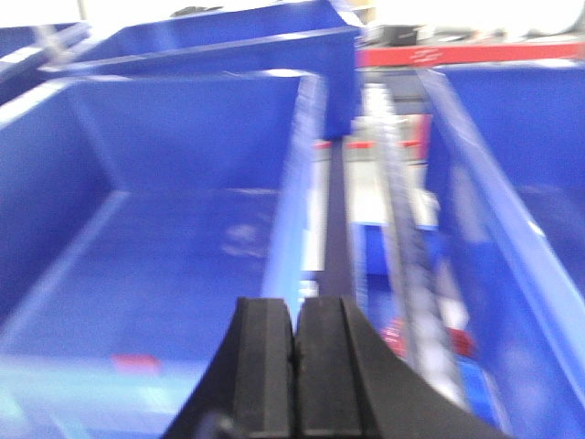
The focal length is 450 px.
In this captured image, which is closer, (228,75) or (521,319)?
(521,319)

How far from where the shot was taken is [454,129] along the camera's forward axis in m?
0.417

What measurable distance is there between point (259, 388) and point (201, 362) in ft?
1.139

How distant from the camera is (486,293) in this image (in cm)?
36.6

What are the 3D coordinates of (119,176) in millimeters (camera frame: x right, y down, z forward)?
(-255, -42, 672)

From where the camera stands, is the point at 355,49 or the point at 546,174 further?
the point at 355,49

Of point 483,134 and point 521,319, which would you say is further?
point 483,134

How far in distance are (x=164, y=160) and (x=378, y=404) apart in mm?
620

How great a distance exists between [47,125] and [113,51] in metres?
0.386

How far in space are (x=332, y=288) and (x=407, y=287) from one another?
0.310 ft

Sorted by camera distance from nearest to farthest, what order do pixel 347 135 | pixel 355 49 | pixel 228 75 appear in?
pixel 228 75 → pixel 355 49 → pixel 347 135

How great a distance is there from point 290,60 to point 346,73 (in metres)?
0.092

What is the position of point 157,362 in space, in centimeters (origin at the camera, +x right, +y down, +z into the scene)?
(-12.3, 14.4, 41.6)

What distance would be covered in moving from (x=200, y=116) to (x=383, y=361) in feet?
1.856

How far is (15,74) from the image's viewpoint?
0.708 meters

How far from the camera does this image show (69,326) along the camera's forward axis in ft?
1.497

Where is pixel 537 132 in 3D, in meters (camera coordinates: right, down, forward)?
(0.321, -0.095, 0.600)

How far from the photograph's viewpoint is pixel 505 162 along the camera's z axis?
2.054ft

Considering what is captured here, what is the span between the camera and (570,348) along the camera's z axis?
21.6cm

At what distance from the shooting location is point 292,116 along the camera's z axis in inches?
23.70

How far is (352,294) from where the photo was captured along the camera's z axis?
0.450m

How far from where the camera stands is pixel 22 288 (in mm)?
502

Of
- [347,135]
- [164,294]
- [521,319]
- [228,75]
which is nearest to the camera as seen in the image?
[521,319]
